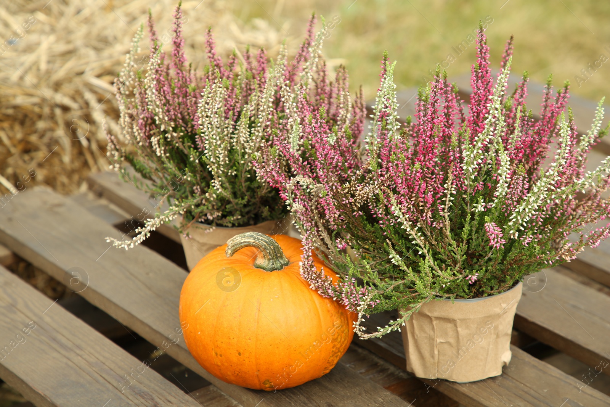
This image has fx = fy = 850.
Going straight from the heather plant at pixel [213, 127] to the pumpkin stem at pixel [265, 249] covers 6.0 in.
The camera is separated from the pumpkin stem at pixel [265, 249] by 37.0 in.
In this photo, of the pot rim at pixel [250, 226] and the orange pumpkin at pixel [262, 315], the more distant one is the pot rim.
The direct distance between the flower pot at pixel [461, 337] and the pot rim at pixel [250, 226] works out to 11.7 in.
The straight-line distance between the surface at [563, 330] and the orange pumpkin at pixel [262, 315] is 15.3 in.
